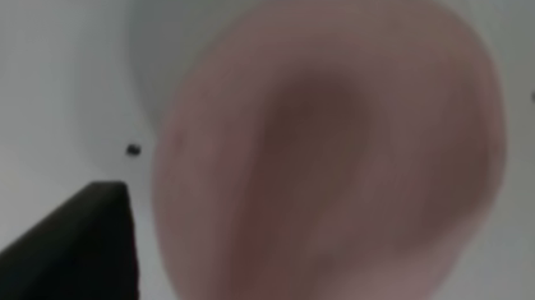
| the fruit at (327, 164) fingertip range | 1.8 in. |
